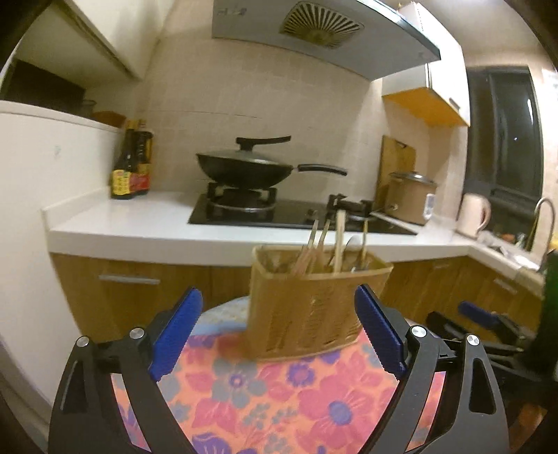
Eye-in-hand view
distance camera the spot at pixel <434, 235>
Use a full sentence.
The depth at the spot at pixel <434, 235> is 71.1 centimeters.
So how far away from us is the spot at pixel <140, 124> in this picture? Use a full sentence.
The spot at pixel <140, 124> appears at a camera distance of 61.5 centimeters.
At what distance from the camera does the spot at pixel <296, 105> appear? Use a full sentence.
The depth of the spot at pixel <296, 105> is 88.4 centimeters.
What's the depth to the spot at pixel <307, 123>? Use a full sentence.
Looking through the camera, the spot at pixel <307, 123> is about 92.7 centimeters away.
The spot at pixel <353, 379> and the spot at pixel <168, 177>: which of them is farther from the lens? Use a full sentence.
Between the spot at pixel <168, 177> and the spot at pixel <353, 379>, the one that lies farther from the camera is the spot at pixel <168, 177>.
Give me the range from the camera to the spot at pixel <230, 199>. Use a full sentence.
The z-distance from the camera to the spot at pixel <230, 199> is 64.7 centimeters.
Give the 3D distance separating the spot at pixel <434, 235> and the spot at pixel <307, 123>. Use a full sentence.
In the real scene, the spot at pixel <434, 235> and the spot at pixel <307, 123> are separated by 76.5 centimeters, point to point.
